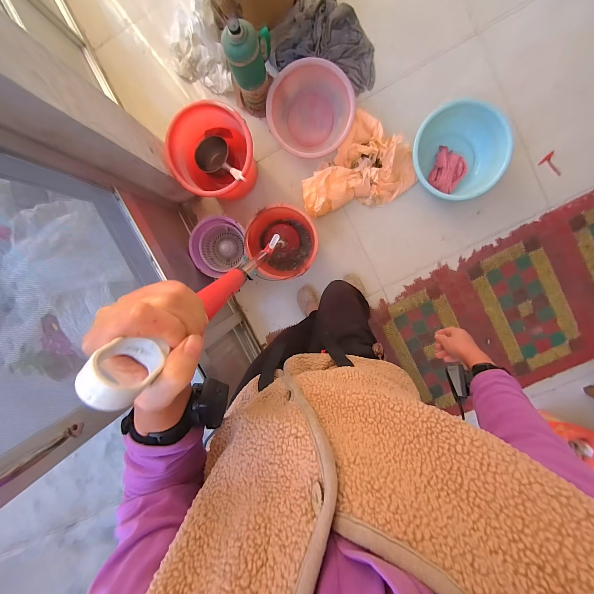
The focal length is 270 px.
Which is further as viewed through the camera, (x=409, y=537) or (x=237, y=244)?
(x=237, y=244)

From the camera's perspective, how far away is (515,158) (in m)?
1.21

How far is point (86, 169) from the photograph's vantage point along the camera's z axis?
30.45 inches

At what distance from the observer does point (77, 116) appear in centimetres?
63.7

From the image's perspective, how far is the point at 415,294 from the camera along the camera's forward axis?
132.3 cm

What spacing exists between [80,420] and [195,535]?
0.36m

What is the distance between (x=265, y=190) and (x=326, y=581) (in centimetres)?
138.8

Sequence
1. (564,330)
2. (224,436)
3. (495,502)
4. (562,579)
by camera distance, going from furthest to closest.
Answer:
(564,330)
(224,436)
(495,502)
(562,579)

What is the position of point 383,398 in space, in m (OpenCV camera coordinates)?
(0.084, 0.098, 0.258)

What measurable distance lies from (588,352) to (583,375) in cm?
14.8

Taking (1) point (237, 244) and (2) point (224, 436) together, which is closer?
(2) point (224, 436)

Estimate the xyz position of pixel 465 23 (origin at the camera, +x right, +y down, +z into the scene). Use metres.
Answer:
(0.771, -1.256, 1.225)

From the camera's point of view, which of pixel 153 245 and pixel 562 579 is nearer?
pixel 562 579

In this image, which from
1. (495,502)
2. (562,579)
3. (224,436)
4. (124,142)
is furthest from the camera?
(124,142)

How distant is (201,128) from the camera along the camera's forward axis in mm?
1146

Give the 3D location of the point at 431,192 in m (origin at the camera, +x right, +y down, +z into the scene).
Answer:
(0.615, -0.477, 1.223)

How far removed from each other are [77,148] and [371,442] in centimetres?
97.1

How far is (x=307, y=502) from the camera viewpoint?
18.8 cm

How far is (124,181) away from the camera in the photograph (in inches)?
36.36

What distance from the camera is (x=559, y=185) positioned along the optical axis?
50.68 inches

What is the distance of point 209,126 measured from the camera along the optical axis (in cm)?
115.4

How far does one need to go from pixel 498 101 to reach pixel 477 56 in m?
0.24

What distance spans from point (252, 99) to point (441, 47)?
0.94 meters
